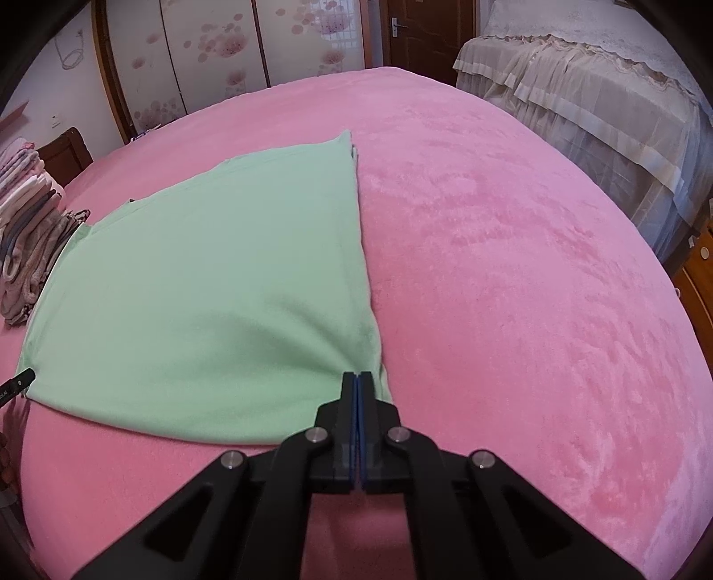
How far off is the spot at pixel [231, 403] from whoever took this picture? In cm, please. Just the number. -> 11.0
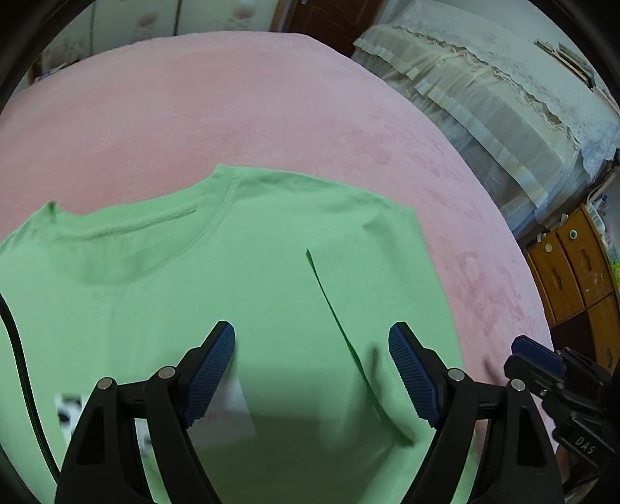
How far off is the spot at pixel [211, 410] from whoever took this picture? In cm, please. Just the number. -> 9.2
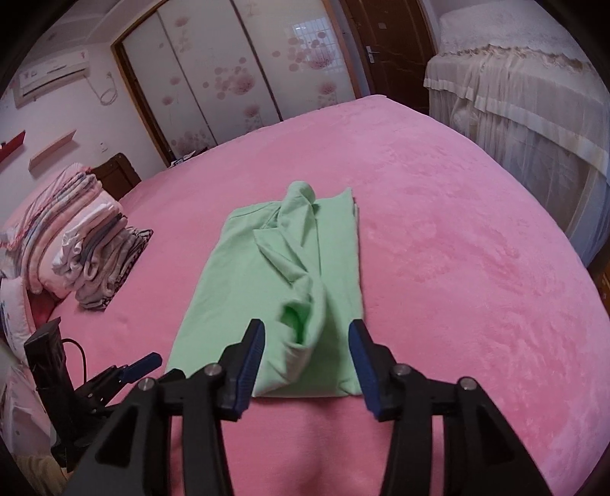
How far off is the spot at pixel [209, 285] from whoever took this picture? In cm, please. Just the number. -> 29.9
